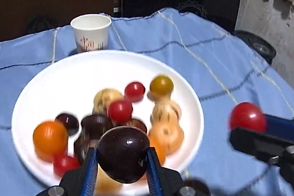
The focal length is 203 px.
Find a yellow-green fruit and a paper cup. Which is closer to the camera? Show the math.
Yellow-green fruit: pixel (161, 85), depth ≈ 29.0 cm
Paper cup: pixel (90, 33), depth ≈ 32.3 cm
Comparison: 29.0 < 32.3
Closer to the camera: yellow-green fruit
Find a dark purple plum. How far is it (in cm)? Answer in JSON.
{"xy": [123, 154], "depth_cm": 10.5}
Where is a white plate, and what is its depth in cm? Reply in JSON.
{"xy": [44, 91], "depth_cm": 30.1}
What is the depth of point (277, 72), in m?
1.221
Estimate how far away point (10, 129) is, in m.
0.266
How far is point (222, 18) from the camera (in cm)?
131.5
